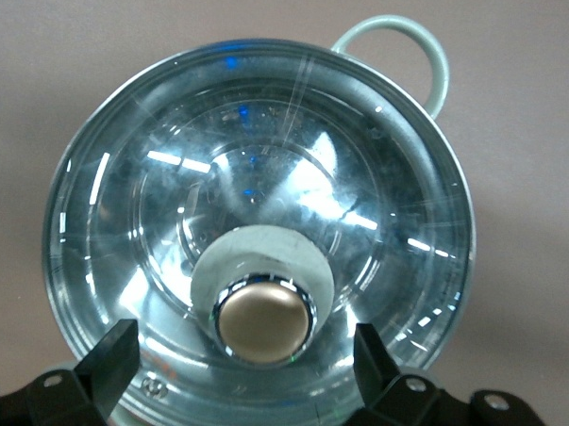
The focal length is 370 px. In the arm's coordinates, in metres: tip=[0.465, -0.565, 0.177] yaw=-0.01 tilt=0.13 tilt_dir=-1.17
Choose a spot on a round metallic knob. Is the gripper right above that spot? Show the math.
Round metallic knob: at (263, 324)
Going straight down, the gripper lands at: (247, 341)
Offset right in the picture ≈ 0.008 m
Offset up in the picture ≈ 0.016 m
Picture right, in the arm's axes = (cos(yaw), sin(yaw)) = (cos(-0.01), sin(-0.01)) = (1.000, -0.010)
Picture up, in the arm's axes = (-sin(yaw), cos(yaw)) = (0.010, 1.000)
Move = offset right * picture right + offset up * picture up = 0.008 * (1.000, -0.010) + 0.016 * (0.010, 1.000) = (0.008, 0.016) m
Target = tip + move = (0.465, -0.565) + (0.008, 0.016) = (0.473, -0.549) m
Distance to move = sqrt(0.008^2 + 0.016^2) = 0.018 m
Lined up (within 0.02 m)? 0.018 < 0.02, so yes
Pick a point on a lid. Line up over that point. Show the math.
Lid: at (234, 134)
Going straight down, the gripper lands at: (247, 341)
Offset right in the picture ≈ -0.007 m
Offset up in the picture ≈ 0.090 m
Picture right, in the arm's axes = (cos(yaw), sin(yaw)) = (cos(-0.01), sin(-0.01)) = (1.000, -0.010)
Picture up, in the arm's axes = (-sin(yaw), cos(yaw)) = (0.010, 1.000)
Move = offset right * picture right + offset up * picture up = -0.007 * (1.000, -0.010) + 0.090 * (0.010, 1.000) = (-0.006, 0.090) m
Target = tip + move = (0.465, -0.565) + (-0.006, 0.090) = (0.459, -0.475) m
Distance to move = sqrt((-0.006)^2 + 0.090^2) = 0.090 m
Already lined up (within 0.02 m)? 0.090 >= 0.02, so no
